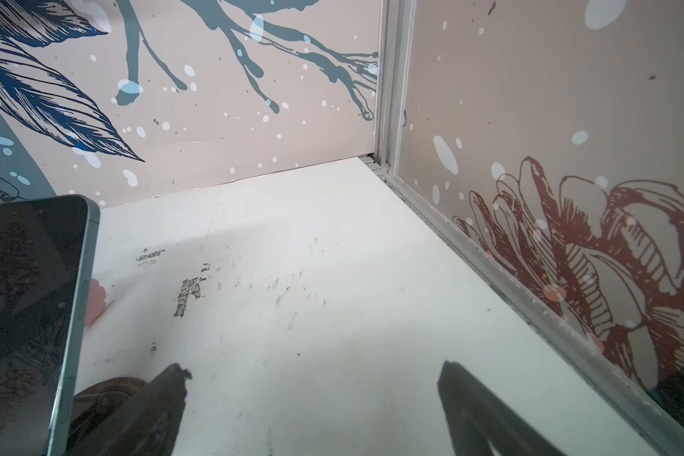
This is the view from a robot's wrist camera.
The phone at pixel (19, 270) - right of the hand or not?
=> nope
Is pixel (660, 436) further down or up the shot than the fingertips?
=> down
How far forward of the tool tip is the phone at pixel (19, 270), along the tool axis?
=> 48 mm
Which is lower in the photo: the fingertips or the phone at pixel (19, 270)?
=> the fingertips
